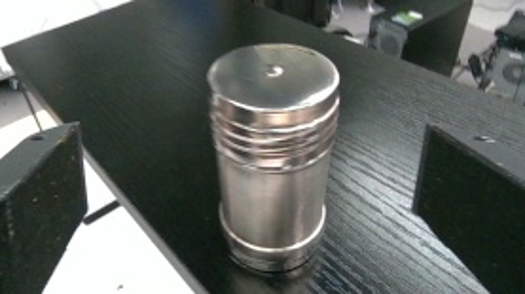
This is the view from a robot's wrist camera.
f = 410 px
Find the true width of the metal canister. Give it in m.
A gripper closing on the metal canister needs an opening of about 0.035 m.
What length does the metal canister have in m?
Tip to tip, the metal canister measures about 0.084 m.
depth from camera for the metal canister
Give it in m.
The depth of the metal canister is 0.125 m.
